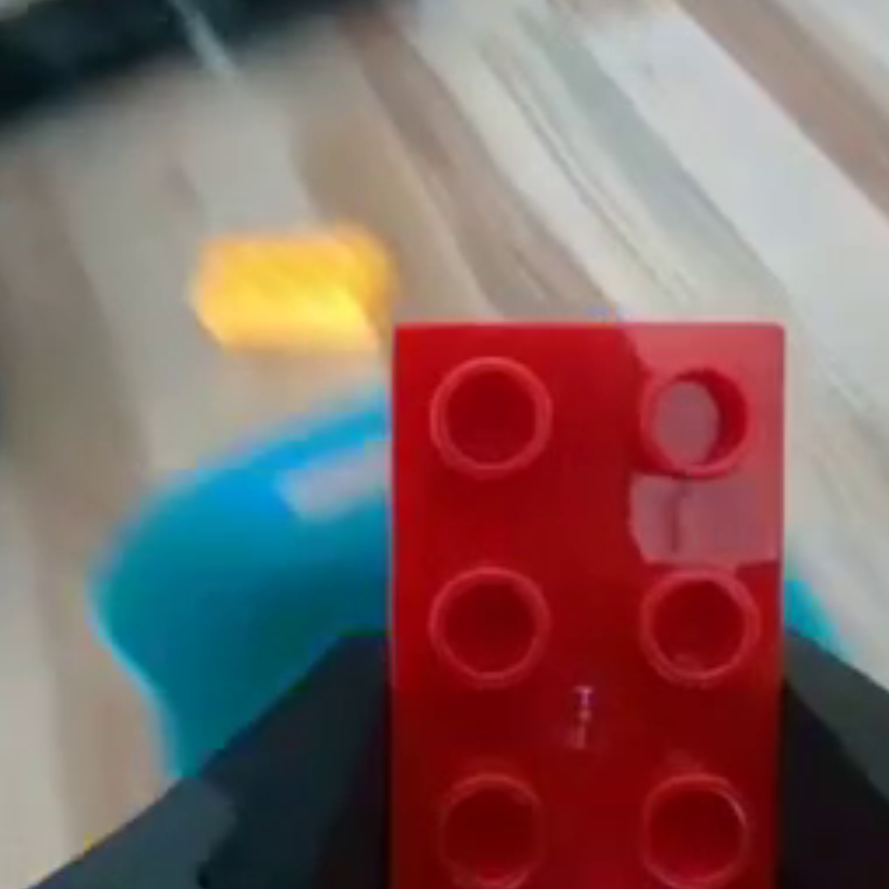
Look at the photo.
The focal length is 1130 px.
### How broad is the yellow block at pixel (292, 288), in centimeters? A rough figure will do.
4 centimeters

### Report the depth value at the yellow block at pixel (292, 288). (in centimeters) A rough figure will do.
40 centimeters

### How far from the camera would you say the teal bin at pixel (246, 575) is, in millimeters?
294 millimeters

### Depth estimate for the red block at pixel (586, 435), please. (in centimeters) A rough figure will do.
9 centimeters

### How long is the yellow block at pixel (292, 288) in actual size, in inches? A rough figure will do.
3 inches

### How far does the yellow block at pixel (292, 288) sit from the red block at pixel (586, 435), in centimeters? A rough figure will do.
32 centimeters

